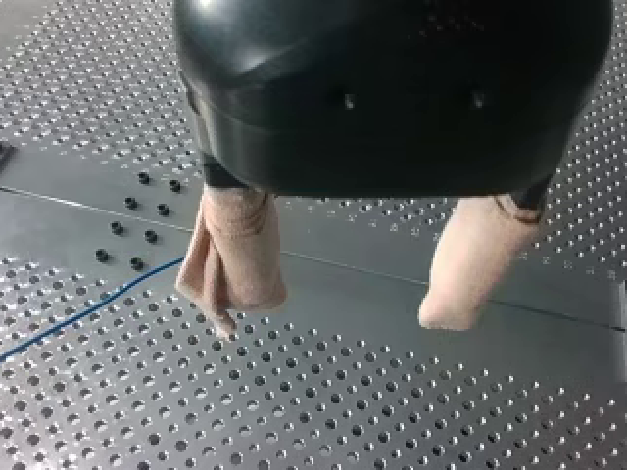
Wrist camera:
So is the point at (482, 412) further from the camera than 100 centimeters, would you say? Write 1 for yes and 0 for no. 0
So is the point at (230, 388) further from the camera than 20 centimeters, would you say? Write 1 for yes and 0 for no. 1
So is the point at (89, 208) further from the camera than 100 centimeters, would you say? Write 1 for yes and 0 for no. 0
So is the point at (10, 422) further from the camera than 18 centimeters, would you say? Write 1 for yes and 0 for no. 1
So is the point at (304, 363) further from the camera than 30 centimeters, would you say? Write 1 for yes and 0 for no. 1
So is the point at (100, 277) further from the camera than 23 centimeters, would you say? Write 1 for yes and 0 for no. 1
